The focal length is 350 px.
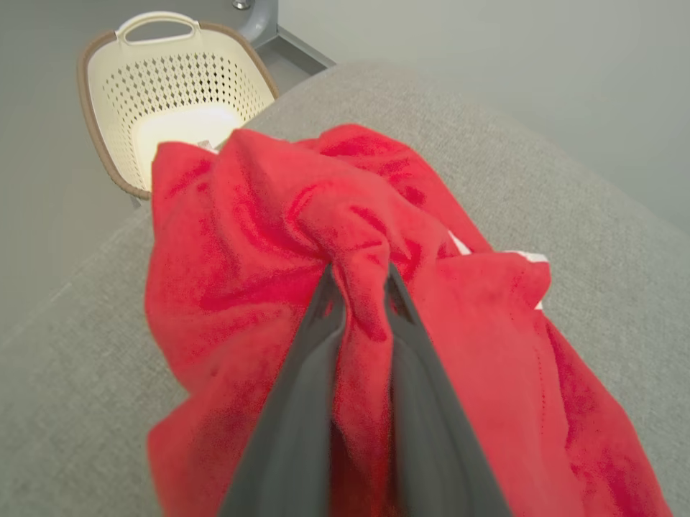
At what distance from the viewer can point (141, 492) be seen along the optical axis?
0.158m

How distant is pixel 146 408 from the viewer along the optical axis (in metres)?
0.170

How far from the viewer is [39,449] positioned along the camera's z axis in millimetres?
163

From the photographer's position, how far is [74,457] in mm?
162

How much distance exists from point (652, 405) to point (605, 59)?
42.2cm

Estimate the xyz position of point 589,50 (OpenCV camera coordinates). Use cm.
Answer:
(30.5, -26.0, 40.4)

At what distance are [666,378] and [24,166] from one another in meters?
0.839

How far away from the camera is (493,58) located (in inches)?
18.94

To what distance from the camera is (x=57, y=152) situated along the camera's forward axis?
601 millimetres

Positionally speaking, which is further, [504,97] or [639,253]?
[504,97]

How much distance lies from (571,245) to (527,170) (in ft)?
0.245

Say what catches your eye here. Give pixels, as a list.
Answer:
- basket [177,87]

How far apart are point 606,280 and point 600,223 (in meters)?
0.055

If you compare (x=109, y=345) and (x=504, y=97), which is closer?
(x=109, y=345)

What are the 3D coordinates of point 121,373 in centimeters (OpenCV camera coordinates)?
(-10.8, 5.6, 17.7)

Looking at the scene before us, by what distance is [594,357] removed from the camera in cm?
19.5

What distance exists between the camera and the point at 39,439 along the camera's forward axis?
0.165 m

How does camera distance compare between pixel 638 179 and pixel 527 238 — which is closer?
pixel 527 238
